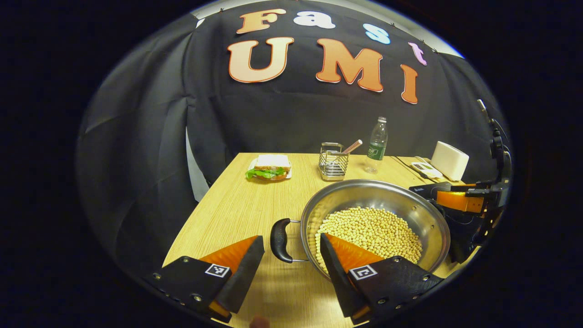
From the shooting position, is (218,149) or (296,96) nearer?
(296,96)

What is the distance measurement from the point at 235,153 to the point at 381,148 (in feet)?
2.338

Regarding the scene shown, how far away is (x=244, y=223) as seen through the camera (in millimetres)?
255

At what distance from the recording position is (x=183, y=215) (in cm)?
52.7

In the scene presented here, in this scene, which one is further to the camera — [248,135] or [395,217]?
[248,135]

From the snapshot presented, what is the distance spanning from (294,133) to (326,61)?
1.483 ft

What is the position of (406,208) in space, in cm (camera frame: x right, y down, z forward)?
(25.7, 10.7, 23.6)

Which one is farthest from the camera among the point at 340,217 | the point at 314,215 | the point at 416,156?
the point at 416,156

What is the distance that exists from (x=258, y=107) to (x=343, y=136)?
0.463 meters

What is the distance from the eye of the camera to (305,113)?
0.650 metres

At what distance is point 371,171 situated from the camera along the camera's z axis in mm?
478

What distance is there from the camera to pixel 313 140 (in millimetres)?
726

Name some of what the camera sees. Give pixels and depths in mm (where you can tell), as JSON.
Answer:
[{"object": "wire caddy", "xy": [334, 160]}, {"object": "steel pot", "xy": [364, 196], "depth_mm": 285}, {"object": "plate", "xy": [288, 176], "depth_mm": 437}]

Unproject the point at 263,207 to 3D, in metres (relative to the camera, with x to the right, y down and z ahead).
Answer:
(-0.060, 0.103, 0.312)

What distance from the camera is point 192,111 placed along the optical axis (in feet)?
1.811

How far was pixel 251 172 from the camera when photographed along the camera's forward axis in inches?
15.56

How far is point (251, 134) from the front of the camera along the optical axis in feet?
2.312

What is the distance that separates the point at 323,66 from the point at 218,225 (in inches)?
30.53
